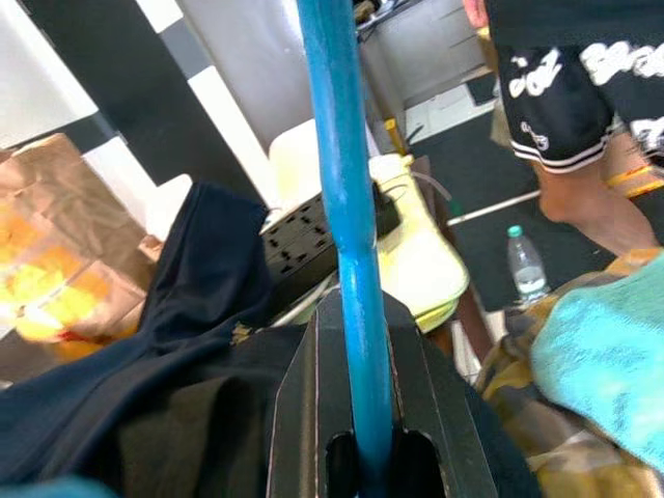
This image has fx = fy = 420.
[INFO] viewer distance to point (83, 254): 51.7 cm
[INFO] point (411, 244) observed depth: 39.3 cm
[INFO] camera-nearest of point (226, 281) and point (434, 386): point (434, 386)
